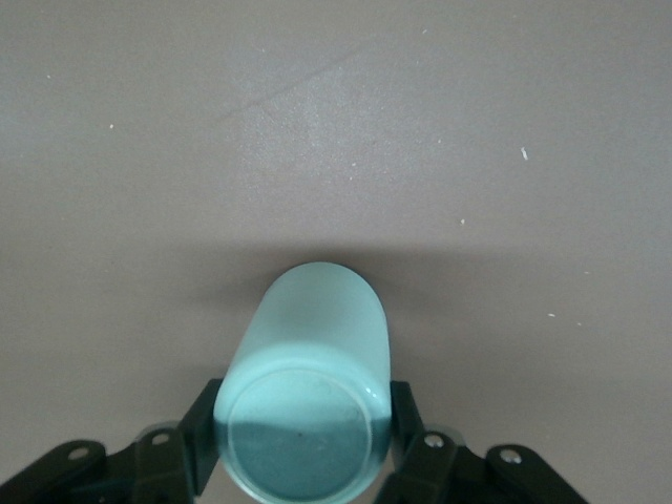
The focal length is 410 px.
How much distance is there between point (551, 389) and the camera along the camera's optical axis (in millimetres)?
205

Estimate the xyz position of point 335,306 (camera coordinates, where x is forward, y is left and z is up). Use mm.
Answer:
(159, 1, -20)

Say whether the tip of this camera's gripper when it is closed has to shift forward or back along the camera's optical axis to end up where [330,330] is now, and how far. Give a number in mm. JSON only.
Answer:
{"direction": "back", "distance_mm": 26}

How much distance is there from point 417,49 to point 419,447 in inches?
6.54

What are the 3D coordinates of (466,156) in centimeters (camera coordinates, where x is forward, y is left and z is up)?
(19.2, -6.1, 4.6)

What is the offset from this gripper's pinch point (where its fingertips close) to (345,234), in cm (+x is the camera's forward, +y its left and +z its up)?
(3.5, -1.4, 6.9)

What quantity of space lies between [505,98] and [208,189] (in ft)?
0.483

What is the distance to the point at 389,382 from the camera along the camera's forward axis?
14.0cm

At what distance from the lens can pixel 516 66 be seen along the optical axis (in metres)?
0.186

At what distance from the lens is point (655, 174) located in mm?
190

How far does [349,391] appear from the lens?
12.1cm

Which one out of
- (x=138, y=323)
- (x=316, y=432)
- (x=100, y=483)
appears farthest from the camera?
(x=138, y=323)

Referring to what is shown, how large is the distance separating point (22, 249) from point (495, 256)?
0.779 feet

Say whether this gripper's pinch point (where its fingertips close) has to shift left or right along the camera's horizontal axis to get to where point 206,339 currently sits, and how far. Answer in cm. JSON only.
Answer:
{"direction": "left", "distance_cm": 5.7}

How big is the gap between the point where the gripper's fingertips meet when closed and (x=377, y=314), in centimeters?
4.7

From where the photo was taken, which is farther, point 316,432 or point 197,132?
point 197,132

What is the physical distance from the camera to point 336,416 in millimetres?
122

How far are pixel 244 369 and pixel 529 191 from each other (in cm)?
15.2

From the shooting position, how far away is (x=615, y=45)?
0.183 meters

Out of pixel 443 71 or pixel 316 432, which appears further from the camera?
pixel 443 71

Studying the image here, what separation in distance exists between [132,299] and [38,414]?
0.279 ft

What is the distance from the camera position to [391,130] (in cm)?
19.1

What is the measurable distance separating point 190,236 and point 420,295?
0.386 ft

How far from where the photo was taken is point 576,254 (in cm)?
19.6

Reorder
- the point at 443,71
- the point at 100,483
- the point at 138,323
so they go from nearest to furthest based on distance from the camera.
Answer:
the point at 100,483 → the point at 443,71 → the point at 138,323

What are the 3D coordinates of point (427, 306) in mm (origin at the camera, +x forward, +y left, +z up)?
(202, -44, -26)

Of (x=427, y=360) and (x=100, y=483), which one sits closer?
(x=100, y=483)
